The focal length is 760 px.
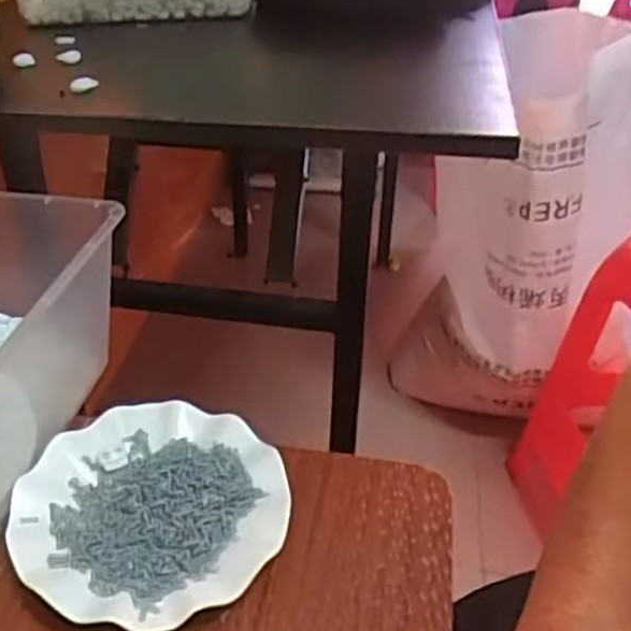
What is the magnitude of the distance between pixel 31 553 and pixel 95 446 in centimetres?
10.0

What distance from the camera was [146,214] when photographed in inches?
70.32

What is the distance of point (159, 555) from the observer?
0.49m

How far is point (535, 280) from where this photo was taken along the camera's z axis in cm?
112.7

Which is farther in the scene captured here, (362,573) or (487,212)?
(487,212)

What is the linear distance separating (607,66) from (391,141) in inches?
26.17

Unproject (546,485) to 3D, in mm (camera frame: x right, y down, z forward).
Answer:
(376, 278, 1307)

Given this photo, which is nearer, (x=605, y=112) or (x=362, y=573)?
(x=362, y=573)

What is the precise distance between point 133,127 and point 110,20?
32.4 cm

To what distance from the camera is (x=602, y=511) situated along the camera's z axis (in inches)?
13.36

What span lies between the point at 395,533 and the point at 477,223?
705 mm

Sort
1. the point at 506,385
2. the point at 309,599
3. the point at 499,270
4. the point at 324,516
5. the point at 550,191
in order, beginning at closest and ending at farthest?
the point at 309,599 < the point at 324,516 < the point at 550,191 < the point at 499,270 < the point at 506,385

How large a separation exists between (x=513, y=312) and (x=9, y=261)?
75.8 cm

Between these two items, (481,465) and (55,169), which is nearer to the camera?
(55,169)

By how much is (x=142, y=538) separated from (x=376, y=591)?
6.12 inches

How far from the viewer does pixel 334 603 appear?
0.48 meters

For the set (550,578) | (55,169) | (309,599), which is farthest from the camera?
(55,169)

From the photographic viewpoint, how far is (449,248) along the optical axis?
1238 mm

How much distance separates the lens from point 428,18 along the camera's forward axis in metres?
0.87

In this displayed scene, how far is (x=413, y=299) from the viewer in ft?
6.18

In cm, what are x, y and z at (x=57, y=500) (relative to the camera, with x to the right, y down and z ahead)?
(-18.3, 13.1, 52.6)

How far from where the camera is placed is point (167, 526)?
0.50 meters

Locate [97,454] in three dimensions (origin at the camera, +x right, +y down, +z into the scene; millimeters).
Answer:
(-163, 103, 556)
